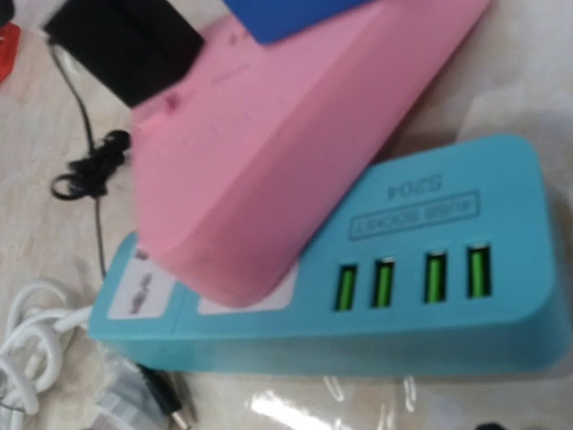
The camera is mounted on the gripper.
**Question:** Range to the spot at x=450, y=77? Tell me briefly.
**Answer:** About 0.144 metres.

**Question:** Which one is deeper in the image, the spot at x=16, y=297 or the spot at x=422, y=337? Tell me briefly.
**Answer:** The farther one is the spot at x=16, y=297.

**Question:** Does the spot at x=526, y=117 or the spot at x=447, y=215 sit farther from the camera? Tell me briefly.
**Answer:** That would be the spot at x=526, y=117.

**Question:** Depth to the spot at x=72, y=28, please. Tell me briefly.
**Answer:** Maybe 0.142 metres.

